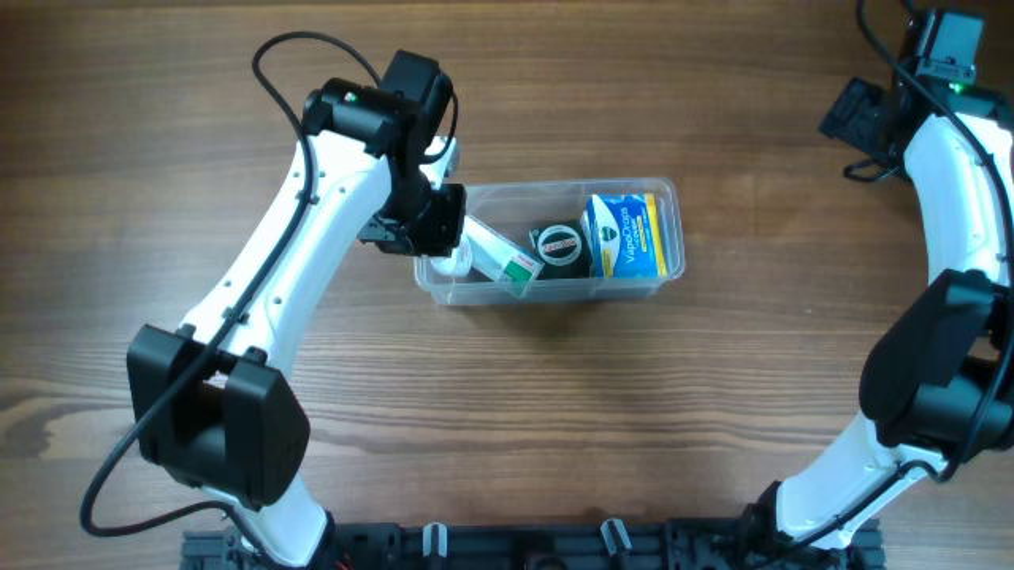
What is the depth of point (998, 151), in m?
0.555
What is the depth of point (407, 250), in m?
0.710
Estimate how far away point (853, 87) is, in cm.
79.6
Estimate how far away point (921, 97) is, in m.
0.604
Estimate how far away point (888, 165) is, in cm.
77.4
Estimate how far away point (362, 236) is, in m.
0.703
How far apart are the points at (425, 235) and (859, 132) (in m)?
0.481
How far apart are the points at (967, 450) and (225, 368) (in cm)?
50.9
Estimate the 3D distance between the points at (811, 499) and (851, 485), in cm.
5.6
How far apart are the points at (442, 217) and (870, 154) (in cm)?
46.7
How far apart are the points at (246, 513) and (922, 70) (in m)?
0.678
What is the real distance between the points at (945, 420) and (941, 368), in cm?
4.2
